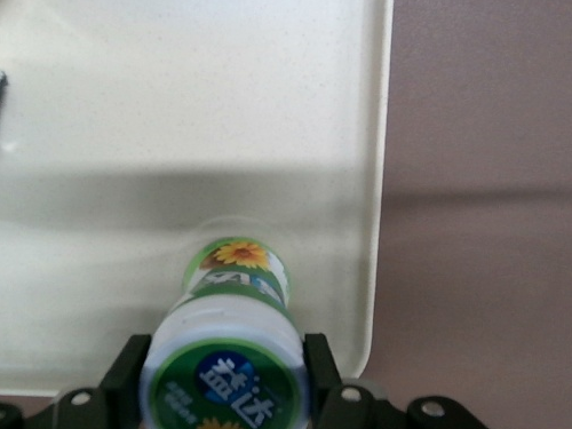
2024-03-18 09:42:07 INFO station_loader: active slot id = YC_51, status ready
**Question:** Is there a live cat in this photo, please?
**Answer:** No, there isn't.

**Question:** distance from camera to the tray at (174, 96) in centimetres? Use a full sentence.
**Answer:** From where the picture was taken, the tray at (174, 96) is about 19.1 cm away.

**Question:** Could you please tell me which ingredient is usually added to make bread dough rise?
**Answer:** Yeast

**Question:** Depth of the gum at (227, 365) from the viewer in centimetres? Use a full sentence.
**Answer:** The depth of the gum at (227, 365) is 13.1 cm.

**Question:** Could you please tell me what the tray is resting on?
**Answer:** The tray is resting on a brownish surface.

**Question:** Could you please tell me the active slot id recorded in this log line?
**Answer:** YC_51

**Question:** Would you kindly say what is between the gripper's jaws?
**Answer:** A white plastic bottle with a green label is between the jaws.

